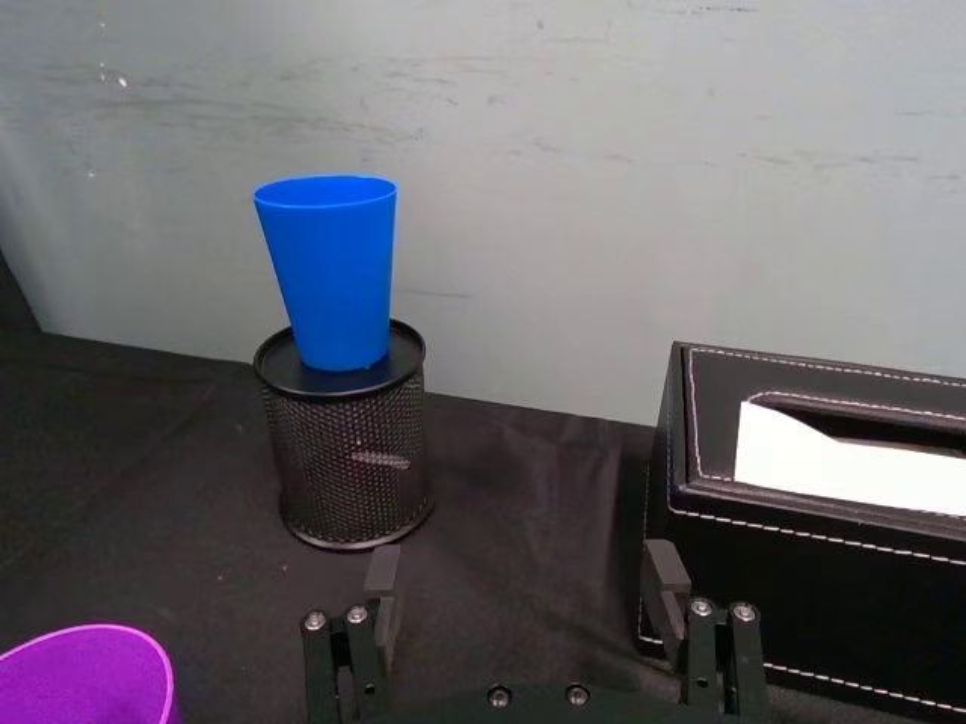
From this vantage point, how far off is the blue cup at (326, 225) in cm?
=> 24.0
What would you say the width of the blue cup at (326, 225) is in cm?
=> 5.1
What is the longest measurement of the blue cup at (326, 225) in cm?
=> 9.5
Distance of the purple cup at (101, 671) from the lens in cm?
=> 19.0
